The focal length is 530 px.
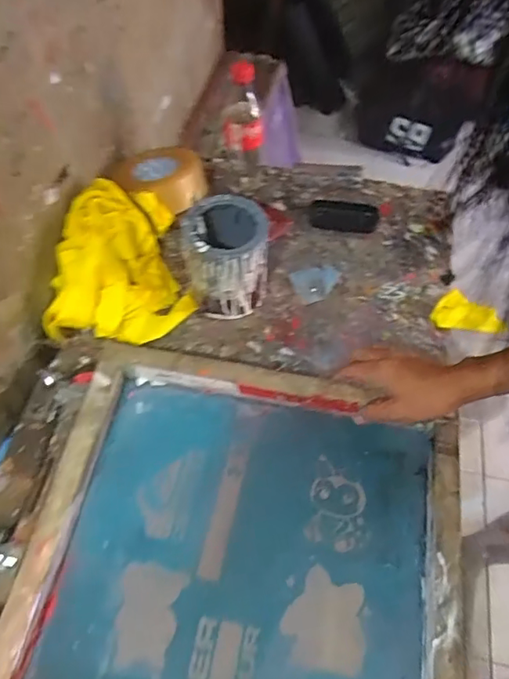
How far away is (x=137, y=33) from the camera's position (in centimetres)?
84.4

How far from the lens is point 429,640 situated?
1.782 ft

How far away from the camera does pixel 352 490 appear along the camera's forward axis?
0.632 meters

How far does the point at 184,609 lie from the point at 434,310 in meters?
0.506

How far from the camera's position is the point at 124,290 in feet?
2.431

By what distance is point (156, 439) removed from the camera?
65.8 cm

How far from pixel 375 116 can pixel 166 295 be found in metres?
1.177

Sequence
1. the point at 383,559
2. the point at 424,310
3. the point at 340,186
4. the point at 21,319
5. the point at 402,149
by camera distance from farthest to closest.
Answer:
the point at 402,149, the point at 340,186, the point at 424,310, the point at 21,319, the point at 383,559

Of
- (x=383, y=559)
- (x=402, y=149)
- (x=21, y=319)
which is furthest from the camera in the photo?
(x=402, y=149)

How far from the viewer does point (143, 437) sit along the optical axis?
2.155 feet

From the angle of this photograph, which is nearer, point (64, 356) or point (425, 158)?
point (64, 356)

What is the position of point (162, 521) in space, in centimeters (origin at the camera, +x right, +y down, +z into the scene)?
(-10.6, 20.8, 61.1)

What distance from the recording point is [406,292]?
78.2 centimetres

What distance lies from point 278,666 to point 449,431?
32.0cm

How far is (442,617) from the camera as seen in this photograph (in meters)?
0.531

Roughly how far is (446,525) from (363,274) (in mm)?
378

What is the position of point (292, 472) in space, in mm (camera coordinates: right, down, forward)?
(46, 161, 645)

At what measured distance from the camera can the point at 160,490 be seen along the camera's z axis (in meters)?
0.631

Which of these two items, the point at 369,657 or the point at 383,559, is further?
the point at 383,559

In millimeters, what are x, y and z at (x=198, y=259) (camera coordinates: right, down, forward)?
(-70, -100, 666)

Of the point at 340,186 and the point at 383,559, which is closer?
the point at 383,559

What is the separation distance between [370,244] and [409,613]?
0.521 metres

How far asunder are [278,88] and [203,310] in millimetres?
692
